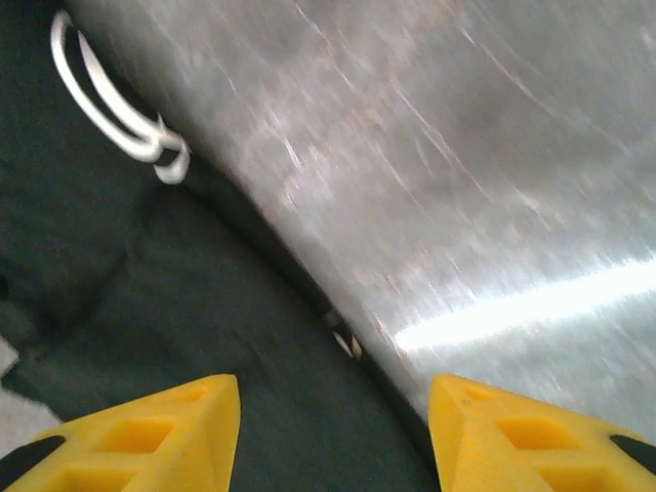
how much left or right till im lined up with the black fabric at pixel <119, 255> 9.3 centimeters to the left
